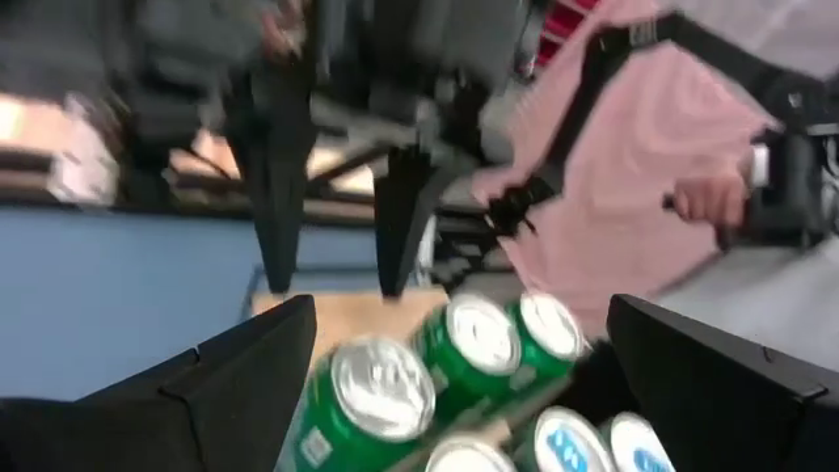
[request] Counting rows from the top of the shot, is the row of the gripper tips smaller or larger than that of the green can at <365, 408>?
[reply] smaller
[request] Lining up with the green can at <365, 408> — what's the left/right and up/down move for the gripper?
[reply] left by 3.7 cm, down by 8.4 cm
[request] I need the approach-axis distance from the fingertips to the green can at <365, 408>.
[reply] 6.0 cm
